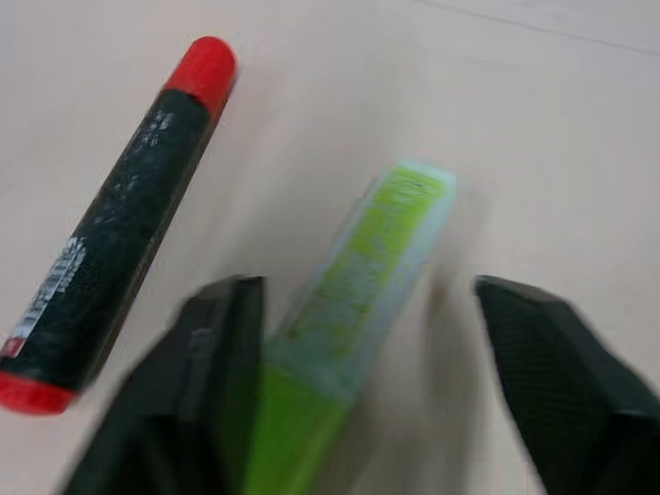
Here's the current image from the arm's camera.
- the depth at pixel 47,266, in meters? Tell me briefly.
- Depth: 0.117 metres.
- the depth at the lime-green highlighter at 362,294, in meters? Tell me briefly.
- Depth: 0.109 metres.
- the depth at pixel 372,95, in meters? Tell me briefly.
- Depth: 0.160 metres.
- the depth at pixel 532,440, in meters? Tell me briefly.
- Depth: 0.077 metres.
